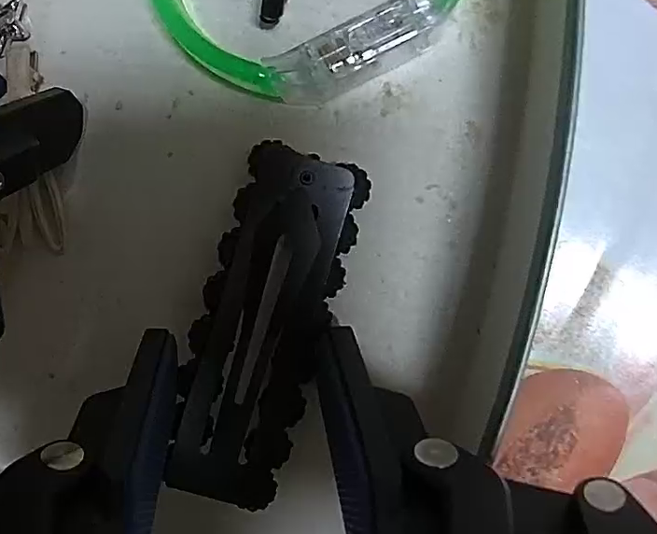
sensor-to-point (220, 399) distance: 5.0 inches
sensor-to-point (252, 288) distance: 5.0 inches
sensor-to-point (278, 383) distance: 5.0 inches
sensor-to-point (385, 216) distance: 5.0 inches
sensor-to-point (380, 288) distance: 5.1 inches
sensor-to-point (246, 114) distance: 5.1 inches
